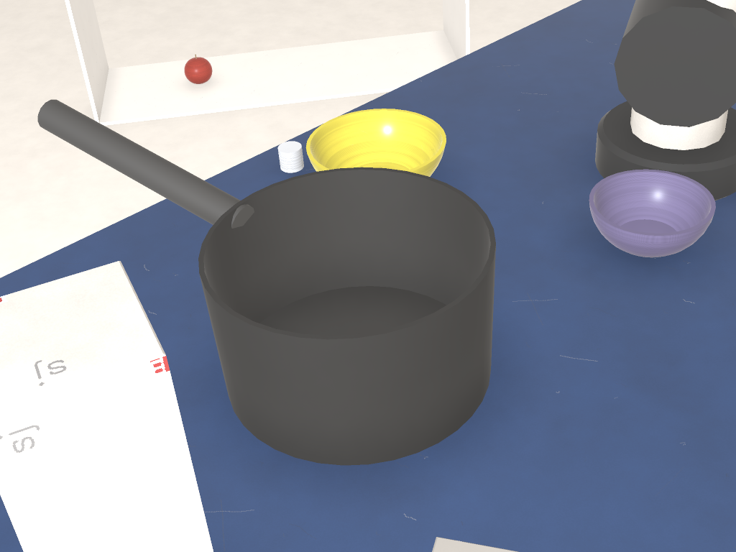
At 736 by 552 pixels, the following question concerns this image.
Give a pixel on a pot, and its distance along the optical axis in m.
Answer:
(333, 284), 0.710 m

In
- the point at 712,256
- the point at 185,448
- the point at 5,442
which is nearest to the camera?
the point at 5,442

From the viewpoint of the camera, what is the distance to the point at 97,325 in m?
0.38

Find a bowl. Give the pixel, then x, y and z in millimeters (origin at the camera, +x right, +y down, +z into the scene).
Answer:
(651, 211), at (206, -47, 755)

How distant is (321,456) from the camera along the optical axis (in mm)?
584

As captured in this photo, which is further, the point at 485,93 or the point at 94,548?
the point at 485,93

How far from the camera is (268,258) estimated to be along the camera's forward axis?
0.67 metres

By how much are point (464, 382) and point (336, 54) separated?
1.99 meters

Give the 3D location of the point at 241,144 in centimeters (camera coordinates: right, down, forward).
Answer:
(-26.5, -27.4, 217.2)

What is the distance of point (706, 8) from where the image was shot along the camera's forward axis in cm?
69.0

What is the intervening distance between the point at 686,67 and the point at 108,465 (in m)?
0.51

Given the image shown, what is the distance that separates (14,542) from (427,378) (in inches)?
9.39

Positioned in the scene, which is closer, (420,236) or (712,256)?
(420,236)

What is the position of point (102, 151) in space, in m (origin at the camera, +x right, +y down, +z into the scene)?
(-0.173, -0.081, 0.676)

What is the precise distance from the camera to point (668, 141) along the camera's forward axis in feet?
2.52

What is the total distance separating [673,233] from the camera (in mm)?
687

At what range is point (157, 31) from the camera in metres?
2.69

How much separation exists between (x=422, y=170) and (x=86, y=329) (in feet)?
1.39

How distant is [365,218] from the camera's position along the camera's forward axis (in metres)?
0.68
